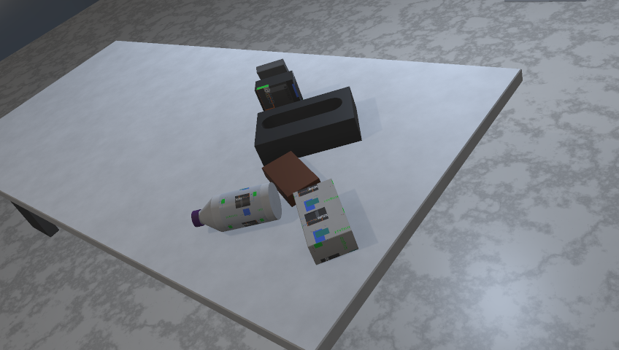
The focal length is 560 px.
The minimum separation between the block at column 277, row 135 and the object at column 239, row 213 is 12 centimetres.
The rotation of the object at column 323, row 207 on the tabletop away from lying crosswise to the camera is 79°.
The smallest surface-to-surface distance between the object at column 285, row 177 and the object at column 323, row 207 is 2 centimetres.
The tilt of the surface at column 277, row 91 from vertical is 0°.
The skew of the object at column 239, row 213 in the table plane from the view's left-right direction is 2°.
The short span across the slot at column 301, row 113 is 5 centimetres.
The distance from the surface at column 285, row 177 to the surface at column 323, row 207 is 15 centimetres.
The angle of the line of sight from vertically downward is 54°.
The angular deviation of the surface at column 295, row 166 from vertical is 90°.
